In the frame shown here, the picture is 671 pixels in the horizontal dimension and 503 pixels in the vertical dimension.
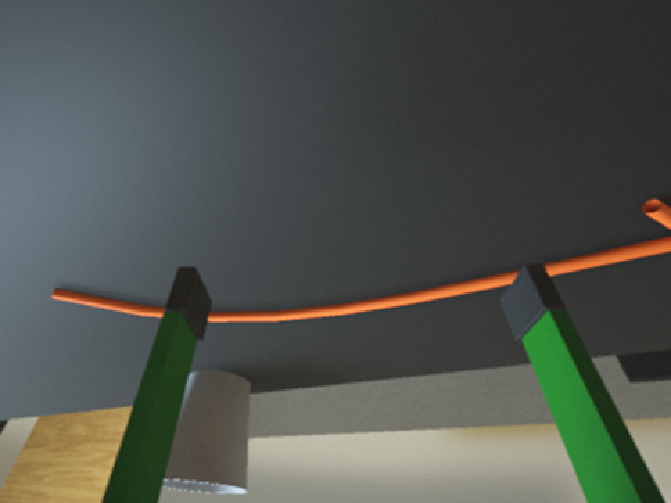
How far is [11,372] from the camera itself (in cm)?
35.0

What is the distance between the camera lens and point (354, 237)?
0.173 metres

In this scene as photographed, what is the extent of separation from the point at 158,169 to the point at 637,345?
317 millimetres

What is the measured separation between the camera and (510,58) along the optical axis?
108 mm

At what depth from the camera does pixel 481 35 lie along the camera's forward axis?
0.336 ft

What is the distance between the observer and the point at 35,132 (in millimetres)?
128

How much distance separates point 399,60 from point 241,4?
4.9cm

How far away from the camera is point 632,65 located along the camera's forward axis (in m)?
0.110

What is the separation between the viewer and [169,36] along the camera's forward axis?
0.334ft

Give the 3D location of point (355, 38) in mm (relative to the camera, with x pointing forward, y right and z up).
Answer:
(103, 5, 63)

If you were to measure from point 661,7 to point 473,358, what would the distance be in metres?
0.237

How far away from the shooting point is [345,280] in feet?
0.666

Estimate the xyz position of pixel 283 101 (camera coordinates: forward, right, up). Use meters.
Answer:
(0.118, -0.018, 0.052)

